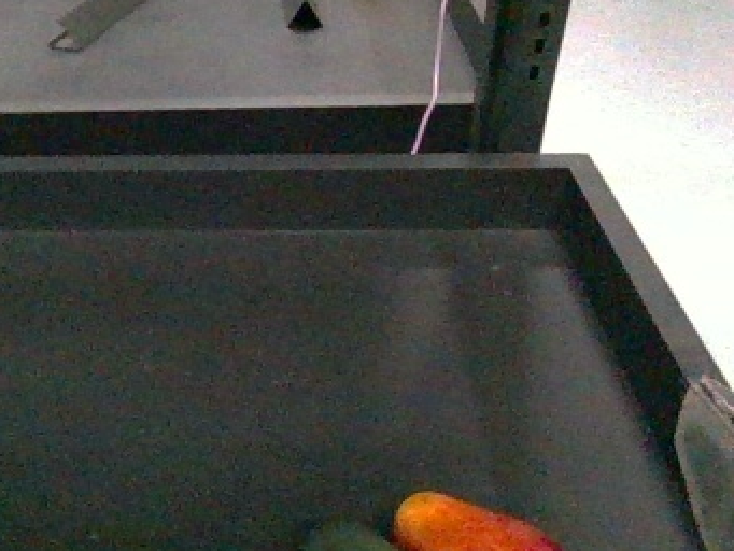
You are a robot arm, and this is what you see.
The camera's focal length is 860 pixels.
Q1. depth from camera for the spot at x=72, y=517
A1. About 55.4 centimeters

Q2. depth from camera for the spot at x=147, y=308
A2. About 72.7 centimeters

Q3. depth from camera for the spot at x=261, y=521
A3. About 56.3 centimeters

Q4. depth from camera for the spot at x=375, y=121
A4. About 89.3 centimeters

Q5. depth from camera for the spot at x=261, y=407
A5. About 64.7 centimeters

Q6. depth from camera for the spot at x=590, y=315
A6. About 76.1 centimeters

